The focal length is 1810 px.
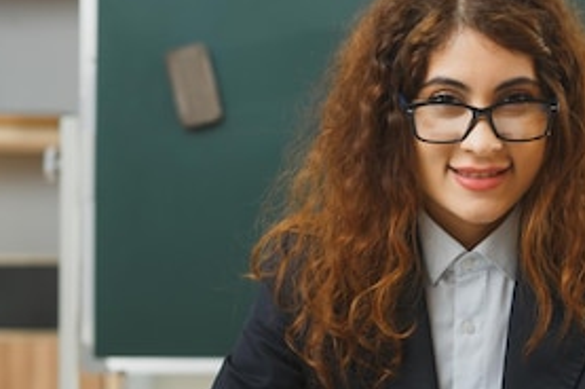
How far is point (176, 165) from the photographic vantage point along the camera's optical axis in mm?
3510

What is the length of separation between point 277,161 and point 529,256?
1297 millimetres

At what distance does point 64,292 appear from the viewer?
3.54m

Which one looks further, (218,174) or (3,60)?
(3,60)

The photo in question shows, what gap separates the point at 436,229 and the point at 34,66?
2987 millimetres

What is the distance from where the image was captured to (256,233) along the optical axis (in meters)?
3.48

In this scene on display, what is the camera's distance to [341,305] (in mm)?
2237

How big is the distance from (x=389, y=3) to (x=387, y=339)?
0.44m

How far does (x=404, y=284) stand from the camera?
7.41 feet

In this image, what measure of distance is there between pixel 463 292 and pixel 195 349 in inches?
51.5

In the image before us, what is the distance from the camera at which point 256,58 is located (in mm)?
3498

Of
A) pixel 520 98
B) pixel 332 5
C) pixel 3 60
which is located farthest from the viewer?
pixel 3 60

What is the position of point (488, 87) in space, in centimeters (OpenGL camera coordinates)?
(24, 13, -219)

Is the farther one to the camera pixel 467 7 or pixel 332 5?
pixel 332 5

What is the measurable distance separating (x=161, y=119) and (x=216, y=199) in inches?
7.4

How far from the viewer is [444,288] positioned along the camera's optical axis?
7.47 feet

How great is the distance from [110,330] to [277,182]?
44 centimetres

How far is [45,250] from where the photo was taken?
16.6 feet

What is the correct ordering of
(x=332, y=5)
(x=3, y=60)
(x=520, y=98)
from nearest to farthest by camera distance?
(x=520, y=98) < (x=332, y=5) < (x=3, y=60)

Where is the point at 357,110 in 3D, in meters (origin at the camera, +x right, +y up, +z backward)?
(0.09, 0.11, -2.38)

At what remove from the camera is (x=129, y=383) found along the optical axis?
3.95m

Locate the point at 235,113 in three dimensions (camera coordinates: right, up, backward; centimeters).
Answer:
(-11, 16, -350)

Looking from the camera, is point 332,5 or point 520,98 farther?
point 332,5
